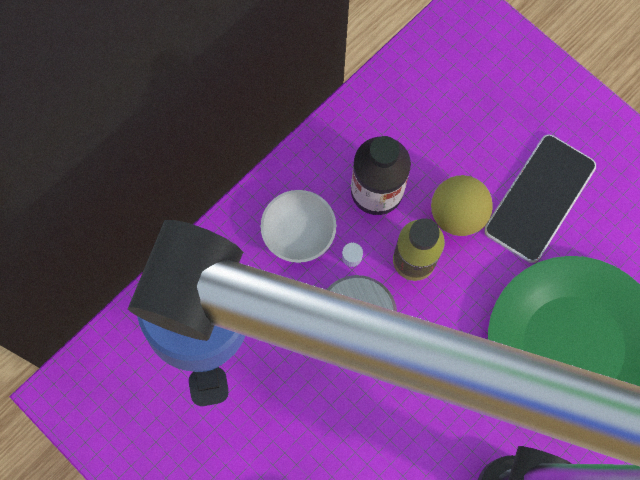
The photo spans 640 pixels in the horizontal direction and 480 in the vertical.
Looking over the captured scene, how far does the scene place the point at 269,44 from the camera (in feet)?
4.793

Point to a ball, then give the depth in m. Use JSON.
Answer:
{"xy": [461, 205], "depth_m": 1.070}

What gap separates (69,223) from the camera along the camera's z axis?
1378 mm

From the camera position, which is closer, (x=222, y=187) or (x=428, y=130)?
(x=428, y=130)

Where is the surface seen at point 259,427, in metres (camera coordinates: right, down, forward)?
(-0.064, 0.199, 1.069)

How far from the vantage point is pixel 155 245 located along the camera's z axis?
59.5 centimetres

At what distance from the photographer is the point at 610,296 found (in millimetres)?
1101

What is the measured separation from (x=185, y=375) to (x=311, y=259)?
0.185 metres

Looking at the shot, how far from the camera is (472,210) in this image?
1.071 metres

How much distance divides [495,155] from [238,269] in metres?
0.636

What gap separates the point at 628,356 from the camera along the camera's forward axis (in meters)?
1.087

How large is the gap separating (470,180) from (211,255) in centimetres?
55.3

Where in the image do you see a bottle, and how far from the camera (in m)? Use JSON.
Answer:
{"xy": [418, 249], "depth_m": 1.027}

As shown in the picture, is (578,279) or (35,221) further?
(35,221)

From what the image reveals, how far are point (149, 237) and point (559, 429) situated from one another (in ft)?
4.023

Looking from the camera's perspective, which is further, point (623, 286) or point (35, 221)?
point (35, 221)

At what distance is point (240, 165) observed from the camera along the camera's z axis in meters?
1.763

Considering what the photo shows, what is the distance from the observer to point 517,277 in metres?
1.094

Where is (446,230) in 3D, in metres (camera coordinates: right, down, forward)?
(0.138, -0.010, 1.096)
